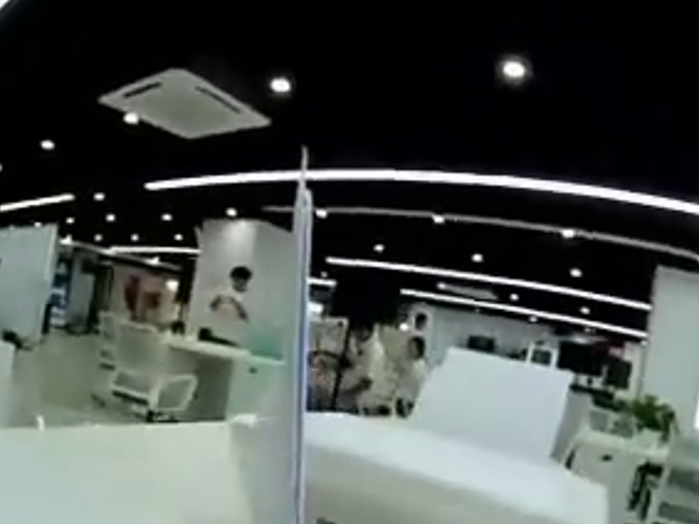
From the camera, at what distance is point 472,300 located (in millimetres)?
5675

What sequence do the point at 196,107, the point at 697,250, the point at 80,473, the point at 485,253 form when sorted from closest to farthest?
the point at 80,473, the point at 196,107, the point at 697,250, the point at 485,253

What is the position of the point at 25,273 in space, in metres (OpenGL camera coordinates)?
(-1.729, 0.021, -2.441)

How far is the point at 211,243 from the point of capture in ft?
17.90

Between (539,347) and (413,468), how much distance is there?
5.49 m

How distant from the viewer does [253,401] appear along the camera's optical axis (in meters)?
3.78

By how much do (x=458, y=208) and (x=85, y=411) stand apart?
409.8 cm

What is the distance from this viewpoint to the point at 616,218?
184.52 inches

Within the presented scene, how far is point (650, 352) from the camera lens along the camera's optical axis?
474.3 centimetres

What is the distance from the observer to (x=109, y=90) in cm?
333.4

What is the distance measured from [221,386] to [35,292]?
2.02m

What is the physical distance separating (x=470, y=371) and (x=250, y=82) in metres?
3.15

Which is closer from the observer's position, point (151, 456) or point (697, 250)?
point (151, 456)

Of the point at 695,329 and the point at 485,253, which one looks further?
the point at 485,253

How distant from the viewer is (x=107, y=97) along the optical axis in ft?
10.99

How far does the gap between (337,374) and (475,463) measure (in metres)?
3.73

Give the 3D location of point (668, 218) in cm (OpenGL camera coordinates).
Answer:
(306.9, 59.9, -436.9)

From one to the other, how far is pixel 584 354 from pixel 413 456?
18.157 ft

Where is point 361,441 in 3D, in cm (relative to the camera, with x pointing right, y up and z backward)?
(1.6, -20.1, -56.5)

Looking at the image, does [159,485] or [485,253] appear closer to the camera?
[159,485]

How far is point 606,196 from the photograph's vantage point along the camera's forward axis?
3.71 metres

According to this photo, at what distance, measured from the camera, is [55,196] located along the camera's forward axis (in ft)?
16.70

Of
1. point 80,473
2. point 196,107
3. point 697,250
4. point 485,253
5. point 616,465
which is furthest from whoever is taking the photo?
point 485,253
